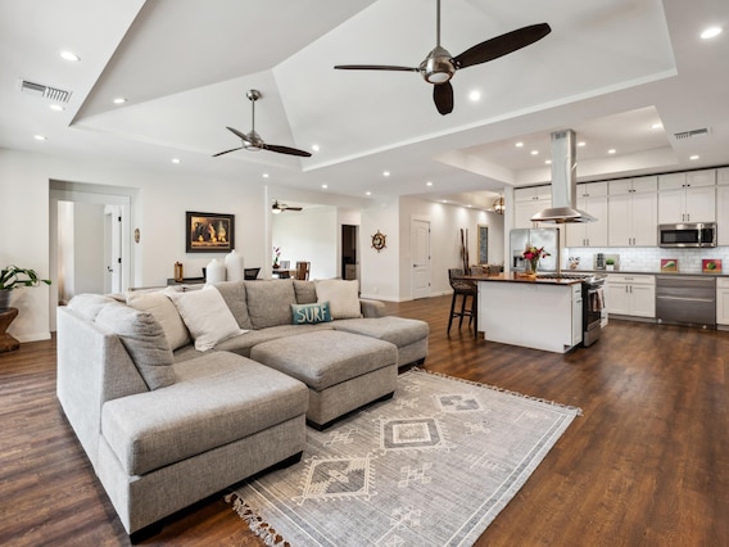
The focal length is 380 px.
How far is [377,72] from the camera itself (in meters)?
3.97

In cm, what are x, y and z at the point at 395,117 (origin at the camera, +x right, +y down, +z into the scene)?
(38, -191, 460)

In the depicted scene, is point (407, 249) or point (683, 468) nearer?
point (683, 468)

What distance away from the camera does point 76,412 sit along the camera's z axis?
230 centimetres

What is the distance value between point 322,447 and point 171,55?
10.7ft

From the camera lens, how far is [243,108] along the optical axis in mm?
4923

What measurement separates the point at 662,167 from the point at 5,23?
26.8ft

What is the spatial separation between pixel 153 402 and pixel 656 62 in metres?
4.23

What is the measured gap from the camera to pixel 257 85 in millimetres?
4587

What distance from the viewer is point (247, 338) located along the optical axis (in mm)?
3214

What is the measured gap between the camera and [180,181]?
6.59 m

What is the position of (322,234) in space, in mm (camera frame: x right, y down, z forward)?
(-1235, -1146, 11014)

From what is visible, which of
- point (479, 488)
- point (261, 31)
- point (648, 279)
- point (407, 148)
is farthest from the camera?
point (648, 279)

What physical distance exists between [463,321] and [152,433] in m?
5.74

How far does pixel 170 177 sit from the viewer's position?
6.47 m

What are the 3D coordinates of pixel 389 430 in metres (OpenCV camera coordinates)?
(0.17, 1.08, 2.59)

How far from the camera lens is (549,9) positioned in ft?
9.35

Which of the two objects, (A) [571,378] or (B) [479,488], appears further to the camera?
(A) [571,378]

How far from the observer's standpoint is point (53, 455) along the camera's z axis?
2261mm

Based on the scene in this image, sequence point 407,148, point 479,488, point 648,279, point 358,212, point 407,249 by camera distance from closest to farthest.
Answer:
point 479,488
point 407,148
point 648,279
point 407,249
point 358,212

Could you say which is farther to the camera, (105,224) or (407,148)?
(105,224)

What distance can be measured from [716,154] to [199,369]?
721cm

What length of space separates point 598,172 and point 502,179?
63.8 inches
